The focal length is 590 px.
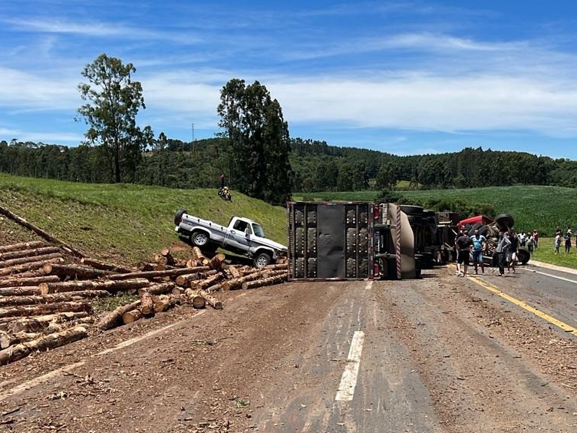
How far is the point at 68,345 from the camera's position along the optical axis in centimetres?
935

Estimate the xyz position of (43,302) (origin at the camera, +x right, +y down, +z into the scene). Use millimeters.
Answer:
(-4967, 1734, 11700)

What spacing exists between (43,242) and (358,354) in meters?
12.0

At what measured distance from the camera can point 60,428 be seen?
17.8 ft

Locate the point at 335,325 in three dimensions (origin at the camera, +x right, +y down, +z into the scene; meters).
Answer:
(0.85, 1.98, 10.62)

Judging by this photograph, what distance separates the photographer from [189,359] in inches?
322

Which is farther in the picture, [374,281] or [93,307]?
[374,281]

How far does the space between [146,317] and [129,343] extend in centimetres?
273

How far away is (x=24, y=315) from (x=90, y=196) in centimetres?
1809

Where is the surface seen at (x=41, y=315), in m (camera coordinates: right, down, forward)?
(-4.80, 1.91, 11.21)

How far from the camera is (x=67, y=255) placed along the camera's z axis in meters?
17.3

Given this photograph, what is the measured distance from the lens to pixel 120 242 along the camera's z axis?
869 inches

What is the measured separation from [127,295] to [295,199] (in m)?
58.5

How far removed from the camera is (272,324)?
11.0m

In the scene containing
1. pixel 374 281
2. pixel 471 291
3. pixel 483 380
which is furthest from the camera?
pixel 374 281

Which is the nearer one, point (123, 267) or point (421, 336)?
point (421, 336)

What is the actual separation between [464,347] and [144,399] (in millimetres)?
4780

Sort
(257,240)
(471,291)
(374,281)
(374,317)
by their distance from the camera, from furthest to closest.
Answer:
(257,240) → (374,281) → (471,291) → (374,317)

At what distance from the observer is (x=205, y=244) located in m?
25.8

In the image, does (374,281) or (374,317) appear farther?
(374,281)

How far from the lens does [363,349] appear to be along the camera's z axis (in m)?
8.56

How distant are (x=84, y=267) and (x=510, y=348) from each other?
10.9 metres

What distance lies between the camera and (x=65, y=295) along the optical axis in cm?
1255
